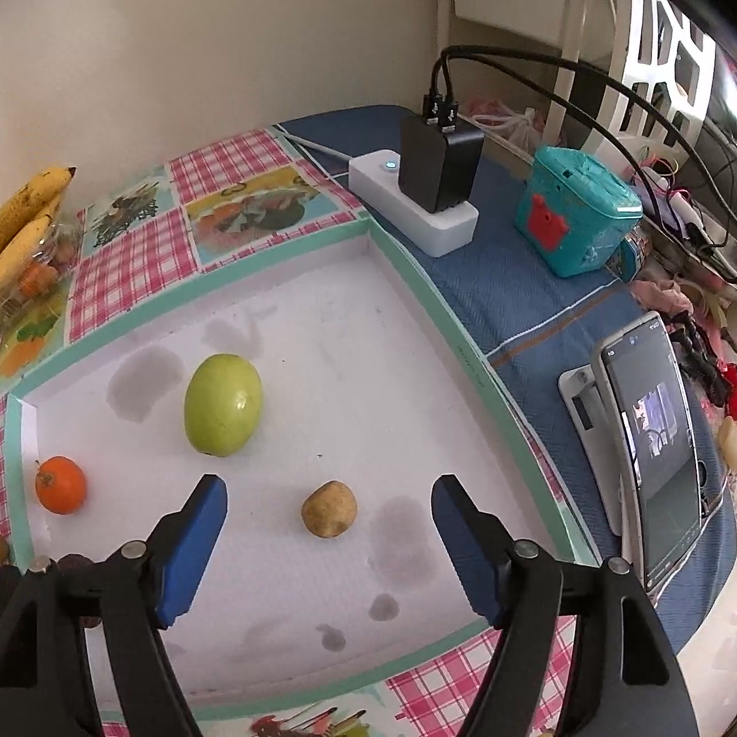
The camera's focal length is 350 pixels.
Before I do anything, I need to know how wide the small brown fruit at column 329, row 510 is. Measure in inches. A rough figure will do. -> roughly 1 inch
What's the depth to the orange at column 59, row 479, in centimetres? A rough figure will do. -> I'd estimate 15 centimetres.
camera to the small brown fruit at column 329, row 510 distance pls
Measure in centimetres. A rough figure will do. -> Its depth is about 14 centimetres.
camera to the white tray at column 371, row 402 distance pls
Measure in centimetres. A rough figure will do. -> 18 centimetres from the camera.
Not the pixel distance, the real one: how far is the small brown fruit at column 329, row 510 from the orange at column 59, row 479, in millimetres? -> roughly 153 millimetres
